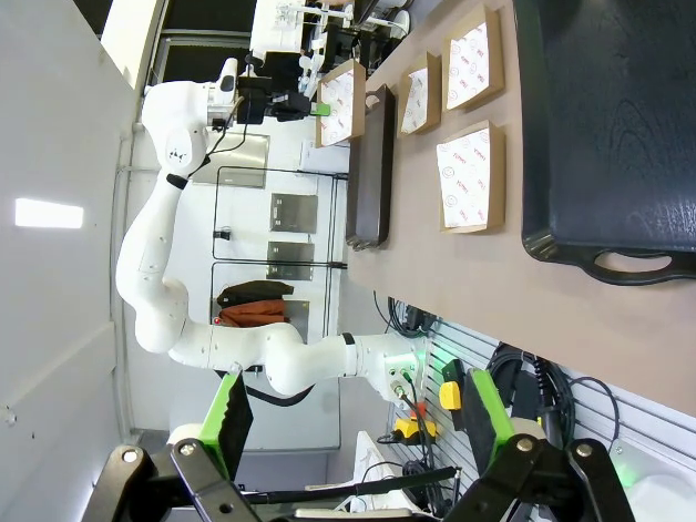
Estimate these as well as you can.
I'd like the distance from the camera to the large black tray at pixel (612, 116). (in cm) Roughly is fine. Around 31 cm.
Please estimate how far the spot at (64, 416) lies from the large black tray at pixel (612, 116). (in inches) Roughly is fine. Around 128 in.
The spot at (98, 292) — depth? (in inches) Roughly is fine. Around 123 in.
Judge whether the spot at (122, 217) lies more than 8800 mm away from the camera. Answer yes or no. No.
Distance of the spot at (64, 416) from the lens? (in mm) Around 2236 mm.
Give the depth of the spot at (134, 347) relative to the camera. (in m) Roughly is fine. Around 3.85 m.
